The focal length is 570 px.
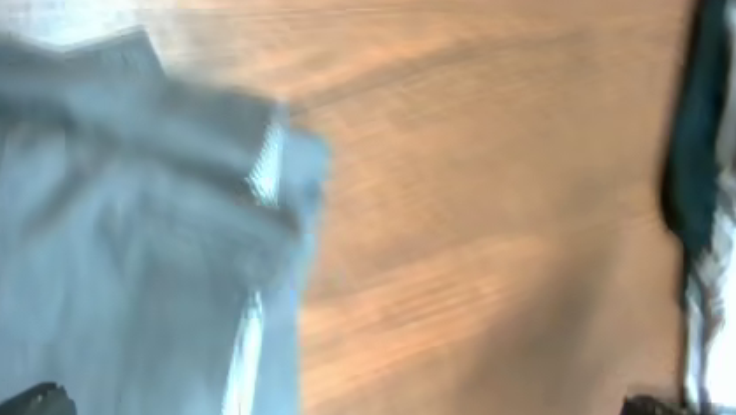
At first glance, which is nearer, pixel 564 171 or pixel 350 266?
pixel 350 266

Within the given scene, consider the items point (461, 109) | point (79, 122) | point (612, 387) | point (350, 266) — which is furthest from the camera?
point (612, 387)

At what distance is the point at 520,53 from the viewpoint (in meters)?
0.337

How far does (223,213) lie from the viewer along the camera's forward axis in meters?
0.245

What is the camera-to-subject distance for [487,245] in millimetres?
340

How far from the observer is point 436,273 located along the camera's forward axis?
320mm

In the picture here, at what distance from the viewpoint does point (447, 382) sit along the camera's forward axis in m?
0.336

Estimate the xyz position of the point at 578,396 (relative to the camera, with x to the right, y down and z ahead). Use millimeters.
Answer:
(152, 136, 414)

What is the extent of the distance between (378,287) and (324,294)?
33 mm

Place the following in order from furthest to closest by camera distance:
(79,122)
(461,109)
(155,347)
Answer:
(461,109) > (155,347) > (79,122)

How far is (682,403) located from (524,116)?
1.084 ft

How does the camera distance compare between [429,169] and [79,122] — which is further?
[429,169]

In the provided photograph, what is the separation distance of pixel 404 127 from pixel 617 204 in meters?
0.200

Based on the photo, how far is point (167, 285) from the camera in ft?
0.770

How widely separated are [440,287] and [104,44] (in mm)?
208

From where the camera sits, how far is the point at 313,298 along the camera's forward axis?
27.6 centimetres

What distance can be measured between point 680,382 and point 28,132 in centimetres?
52.4

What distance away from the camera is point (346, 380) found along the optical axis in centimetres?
29.4

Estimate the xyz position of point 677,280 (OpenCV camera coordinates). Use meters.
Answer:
(0.253, 0.060, 0.473)

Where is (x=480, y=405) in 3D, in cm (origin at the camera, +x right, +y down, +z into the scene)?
(6.9, 12.3, 35.4)

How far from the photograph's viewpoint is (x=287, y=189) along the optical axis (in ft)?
0.856

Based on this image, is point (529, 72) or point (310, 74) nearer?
point (310, 74)

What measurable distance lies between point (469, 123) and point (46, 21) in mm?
211
